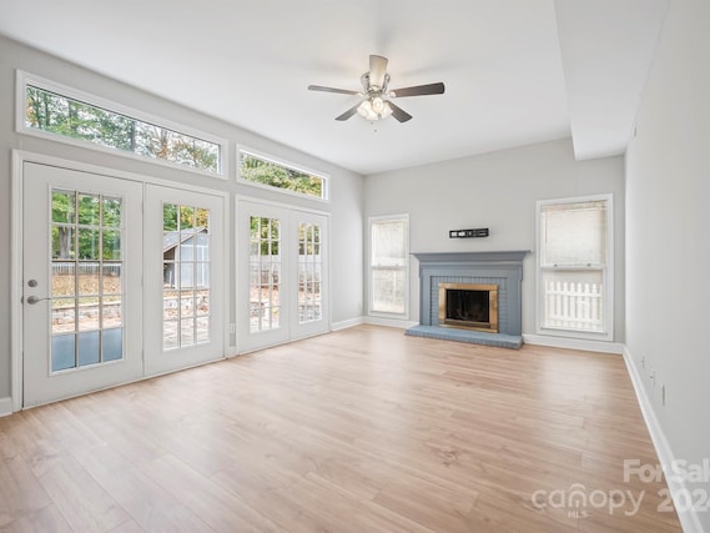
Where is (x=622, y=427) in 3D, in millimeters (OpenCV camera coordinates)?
(1916, 1155, 2441)

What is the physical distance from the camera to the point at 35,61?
281 centimetres

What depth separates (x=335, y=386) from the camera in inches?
129

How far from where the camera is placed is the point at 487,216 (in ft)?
17.7

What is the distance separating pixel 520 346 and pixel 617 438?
2601 mm

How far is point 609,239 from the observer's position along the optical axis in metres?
4.49

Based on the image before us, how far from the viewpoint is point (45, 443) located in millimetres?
2238

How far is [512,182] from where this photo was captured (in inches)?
204

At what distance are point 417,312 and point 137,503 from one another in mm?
4954

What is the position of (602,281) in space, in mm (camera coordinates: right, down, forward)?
(3325, 201, 4578)

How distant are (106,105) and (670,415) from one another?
494 centimetres

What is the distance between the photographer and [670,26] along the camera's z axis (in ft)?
6.24

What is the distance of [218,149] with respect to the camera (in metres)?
4.25

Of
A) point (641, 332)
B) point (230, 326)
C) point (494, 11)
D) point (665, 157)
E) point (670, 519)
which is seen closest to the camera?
point (670, 519)

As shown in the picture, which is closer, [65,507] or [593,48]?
[65,507]

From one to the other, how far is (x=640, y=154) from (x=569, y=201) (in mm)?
1852

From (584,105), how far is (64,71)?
4.70 metres

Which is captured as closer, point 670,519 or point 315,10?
point 670,519

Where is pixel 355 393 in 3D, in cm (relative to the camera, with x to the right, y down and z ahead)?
(0, 116, 310)

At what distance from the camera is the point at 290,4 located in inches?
91.5

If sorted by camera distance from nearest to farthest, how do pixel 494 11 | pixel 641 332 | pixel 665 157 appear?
pixel 665 157, pixel 494 11, pixel 641 332

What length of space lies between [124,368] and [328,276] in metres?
3.24

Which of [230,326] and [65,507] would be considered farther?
[230,326]
